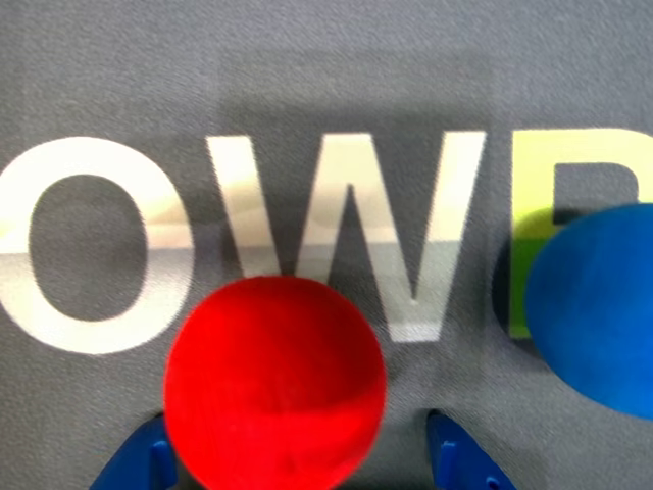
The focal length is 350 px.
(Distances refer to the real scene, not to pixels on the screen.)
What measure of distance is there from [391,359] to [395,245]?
2.2 centimetres

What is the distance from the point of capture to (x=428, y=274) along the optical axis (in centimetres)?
6.7

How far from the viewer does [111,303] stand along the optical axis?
0.216 feet

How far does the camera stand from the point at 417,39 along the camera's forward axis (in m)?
0.06

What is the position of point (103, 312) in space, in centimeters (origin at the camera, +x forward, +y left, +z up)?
(6.6, 4.1, -1.2)

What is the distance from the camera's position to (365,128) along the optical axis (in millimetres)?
65

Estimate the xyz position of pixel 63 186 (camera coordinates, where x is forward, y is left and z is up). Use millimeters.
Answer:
(64, 47, 11)

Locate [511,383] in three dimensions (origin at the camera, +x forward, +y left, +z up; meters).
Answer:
(0.069, -0.036, -0.026)

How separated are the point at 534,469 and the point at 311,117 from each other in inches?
3.22

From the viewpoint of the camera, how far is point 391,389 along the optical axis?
69mm

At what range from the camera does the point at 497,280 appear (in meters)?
0.07

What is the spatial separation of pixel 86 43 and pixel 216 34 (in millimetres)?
23

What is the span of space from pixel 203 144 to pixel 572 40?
0.230ft

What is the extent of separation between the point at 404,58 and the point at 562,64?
0.096ft

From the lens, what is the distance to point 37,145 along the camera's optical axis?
0.208 feet

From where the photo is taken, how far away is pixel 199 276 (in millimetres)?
66

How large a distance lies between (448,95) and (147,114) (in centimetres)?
5.4

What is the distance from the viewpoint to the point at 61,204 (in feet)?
0.21
